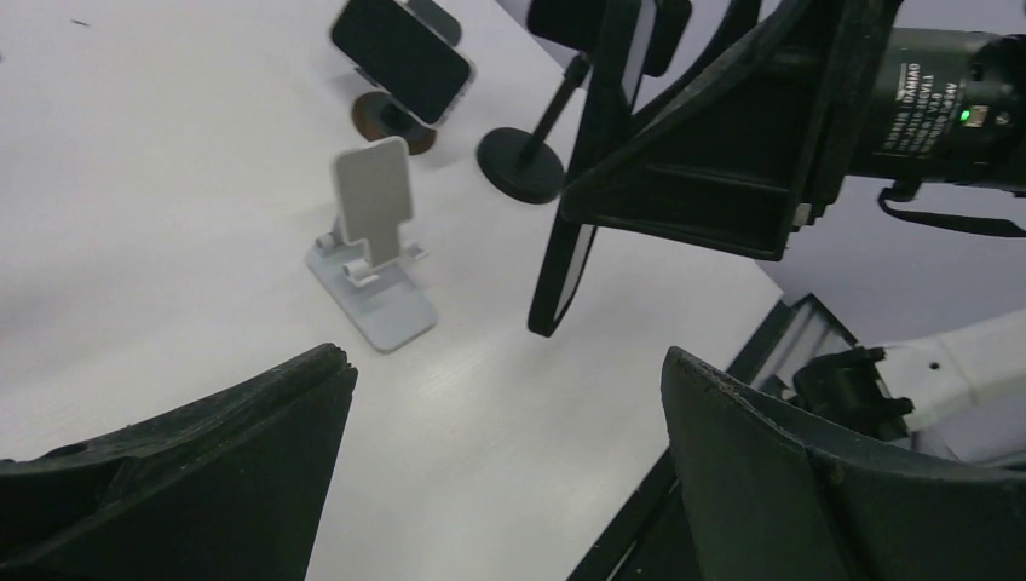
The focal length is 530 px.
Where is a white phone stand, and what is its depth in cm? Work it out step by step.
Location: (368, 265)
Opposite edges: (347, 152), (383, 351)
Apparent size = sqrt((383 - 347)**2 + (351 - 152)**2) = 202 px
Physical size ~ 15.4 cm
Distance = focal length * physical size / apparent size = 530 * 15.4 / 202 = 40.4 cm
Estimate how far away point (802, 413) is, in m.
0.095
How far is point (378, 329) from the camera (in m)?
0.421
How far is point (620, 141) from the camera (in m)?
0.205
